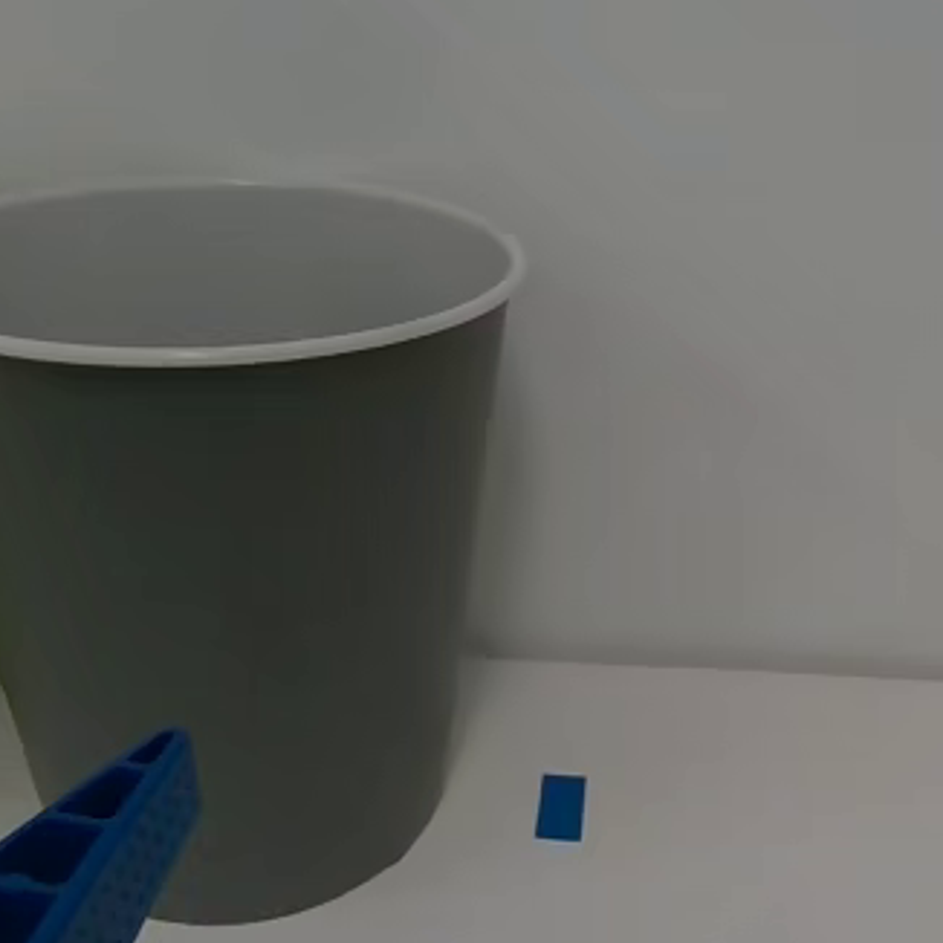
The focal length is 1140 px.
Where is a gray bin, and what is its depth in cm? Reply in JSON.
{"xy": [218, 568], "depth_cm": 33.1}
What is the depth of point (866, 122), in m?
0.47
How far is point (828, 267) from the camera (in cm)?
49.2
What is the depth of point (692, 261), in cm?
49.0
